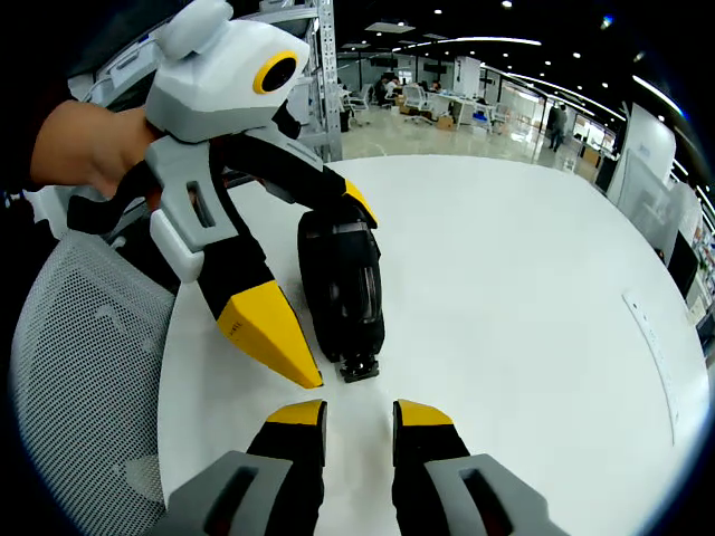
**How far from the camera would you say point (353, 144) is? No need to be exact. Reply in plain English.**
Maybe 2.6 metres.

**Has point (368, 111) got more than 9 metres of space between it and the camera? (Y/N)**
N

**Is point (498, 115) more remote from the camera than point (464, 394)? (Y/N)**
Y

**What's the 3D distance point (368, 111) to point (358, 113)? No need to be exact. Reply in plain English.**
Roughly 0.3 metres in a straight line.

**I'd like to know the distance between point (517, 207) and point (464, 394). No need to be exact. Reply in plain English.**
Just about 0.3 metres.

**Tell me the distance between point (498, 115) and point (520, 341). No need to be exact. Reply in plain English.**
4.9 metres

**quick check: point (520, 341) or point (517, 207) closer to cam? Reply in plain English.**
It's point (520, 341).

**How far from the camera would you say point (358, 113) is? No need to be exact. Reply in plain English.**
It's roughly 3.6 metres from the lens.

